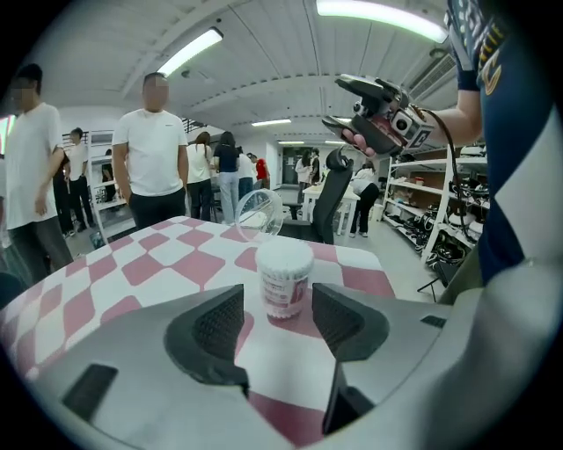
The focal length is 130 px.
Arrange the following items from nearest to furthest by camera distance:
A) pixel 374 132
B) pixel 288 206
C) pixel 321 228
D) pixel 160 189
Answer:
pixel 374 132
pixel 160 189
pixel 321 228
pixel 288 206

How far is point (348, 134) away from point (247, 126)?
18.072 feet

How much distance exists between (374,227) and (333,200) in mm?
2350

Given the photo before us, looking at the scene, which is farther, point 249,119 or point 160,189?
point 249,119

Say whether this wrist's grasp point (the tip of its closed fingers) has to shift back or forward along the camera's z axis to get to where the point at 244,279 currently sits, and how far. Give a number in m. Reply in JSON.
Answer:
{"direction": "forward", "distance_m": 0.071}

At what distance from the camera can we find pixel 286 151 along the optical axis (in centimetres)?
520.1

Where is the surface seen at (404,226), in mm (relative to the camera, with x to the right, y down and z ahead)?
(2570, 70, 2159)

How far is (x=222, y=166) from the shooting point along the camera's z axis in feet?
6.28

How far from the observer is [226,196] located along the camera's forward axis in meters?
2.10

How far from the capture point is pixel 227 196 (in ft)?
6.91

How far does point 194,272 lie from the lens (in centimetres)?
17.9

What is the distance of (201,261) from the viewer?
20.6cm

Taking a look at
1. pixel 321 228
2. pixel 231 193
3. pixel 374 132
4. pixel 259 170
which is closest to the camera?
pixel 374 132

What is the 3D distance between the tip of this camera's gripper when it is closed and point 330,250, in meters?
0.17

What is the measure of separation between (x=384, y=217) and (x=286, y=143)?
4581 mm

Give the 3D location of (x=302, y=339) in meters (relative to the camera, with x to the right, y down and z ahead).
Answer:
(0.022, 0.114, 0.104)

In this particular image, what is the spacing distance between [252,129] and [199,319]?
19.055 ft

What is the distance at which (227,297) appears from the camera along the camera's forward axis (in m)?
0.07

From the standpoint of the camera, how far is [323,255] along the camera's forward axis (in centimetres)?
24.4

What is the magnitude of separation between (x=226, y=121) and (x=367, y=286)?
5.42 metres

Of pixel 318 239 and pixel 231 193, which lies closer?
pixel 318 239

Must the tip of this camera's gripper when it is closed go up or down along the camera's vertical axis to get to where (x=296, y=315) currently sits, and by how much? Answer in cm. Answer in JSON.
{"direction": "down", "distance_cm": 5.0}

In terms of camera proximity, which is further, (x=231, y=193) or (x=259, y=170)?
(x=259, y=170)

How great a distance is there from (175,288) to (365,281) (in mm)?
277

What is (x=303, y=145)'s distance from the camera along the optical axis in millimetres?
5045

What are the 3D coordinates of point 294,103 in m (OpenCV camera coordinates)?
(0.374, -3.137, 2.768)

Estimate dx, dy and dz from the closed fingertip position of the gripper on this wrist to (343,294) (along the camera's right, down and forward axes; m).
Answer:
(0.029, -0.011, -0.042)
